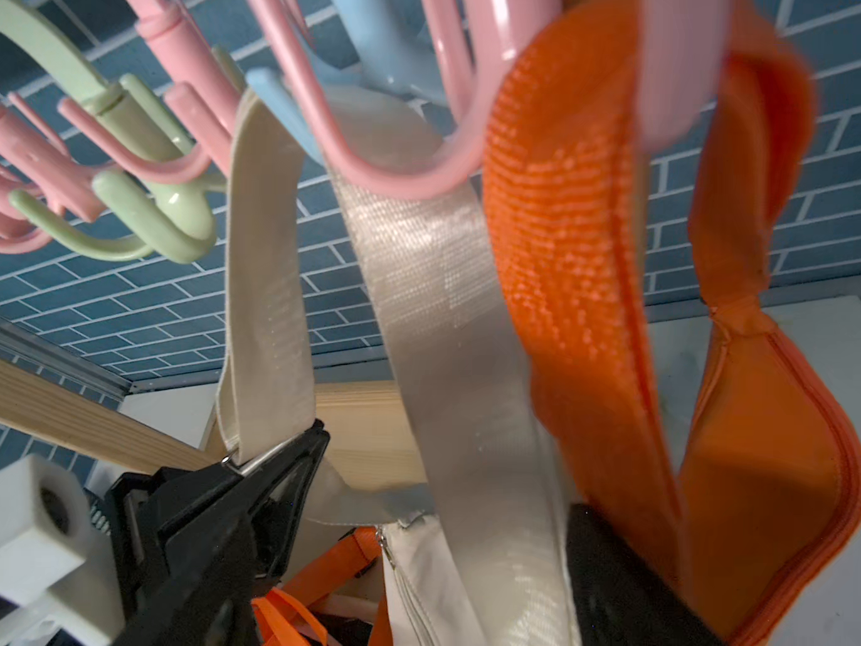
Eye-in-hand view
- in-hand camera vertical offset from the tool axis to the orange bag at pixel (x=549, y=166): Up 3.0 inches.
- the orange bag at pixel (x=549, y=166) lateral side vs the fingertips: Right.
